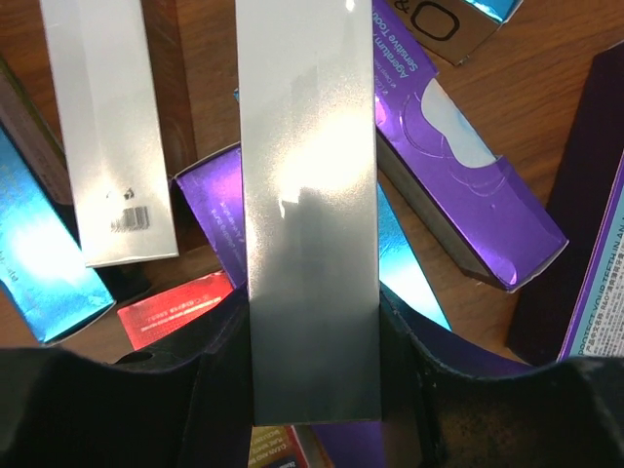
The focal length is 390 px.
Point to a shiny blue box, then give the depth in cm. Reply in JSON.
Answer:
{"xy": [39, 244], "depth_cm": 16.5}

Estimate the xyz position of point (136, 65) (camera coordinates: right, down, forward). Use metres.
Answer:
(-0.075, -0.071, 0.155)

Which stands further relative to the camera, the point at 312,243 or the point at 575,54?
the point at 575,54

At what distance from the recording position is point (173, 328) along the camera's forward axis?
0.588 ft

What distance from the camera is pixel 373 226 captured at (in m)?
0.117

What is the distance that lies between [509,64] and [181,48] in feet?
0.621

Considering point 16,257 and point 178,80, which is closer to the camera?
point 16,257

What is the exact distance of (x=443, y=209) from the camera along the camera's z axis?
0.589 feet

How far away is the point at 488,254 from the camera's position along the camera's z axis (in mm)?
182

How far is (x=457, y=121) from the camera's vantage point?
0.176m

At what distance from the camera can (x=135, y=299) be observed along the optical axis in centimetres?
21.2

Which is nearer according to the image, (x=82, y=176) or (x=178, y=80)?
(x=82, y=176)

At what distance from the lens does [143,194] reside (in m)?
0.159

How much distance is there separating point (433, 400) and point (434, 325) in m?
0.032

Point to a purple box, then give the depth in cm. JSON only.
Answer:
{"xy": [458, 185], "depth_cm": 17.9}

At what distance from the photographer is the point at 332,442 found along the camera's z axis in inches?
7.21

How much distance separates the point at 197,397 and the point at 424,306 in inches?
5.12

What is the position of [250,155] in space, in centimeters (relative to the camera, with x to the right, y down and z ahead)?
(-2.1, -2.5, 11.5)

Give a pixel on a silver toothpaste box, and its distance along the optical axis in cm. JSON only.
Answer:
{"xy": [311, 194], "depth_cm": 11.6}

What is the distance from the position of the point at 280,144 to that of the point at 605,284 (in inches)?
7.27
